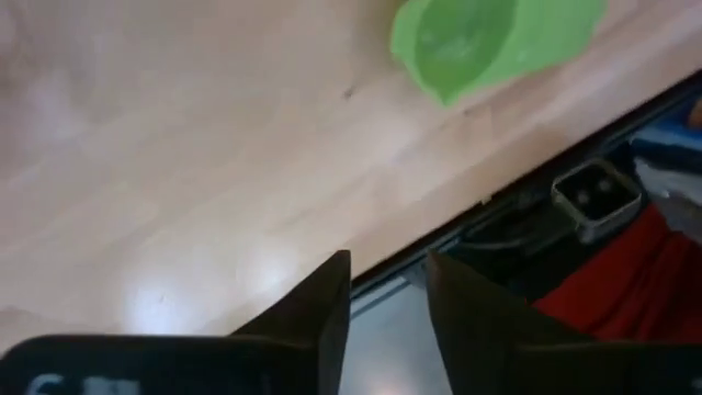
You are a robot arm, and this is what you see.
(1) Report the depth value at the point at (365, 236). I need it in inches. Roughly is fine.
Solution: 10 inches
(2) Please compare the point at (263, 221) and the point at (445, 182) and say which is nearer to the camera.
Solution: the point at (263, 221)
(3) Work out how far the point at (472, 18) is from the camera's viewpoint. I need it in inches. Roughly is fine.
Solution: 6 inches
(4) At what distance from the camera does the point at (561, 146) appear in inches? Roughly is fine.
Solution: 12 inches
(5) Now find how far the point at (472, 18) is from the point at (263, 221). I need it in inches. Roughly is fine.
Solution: 6 inches
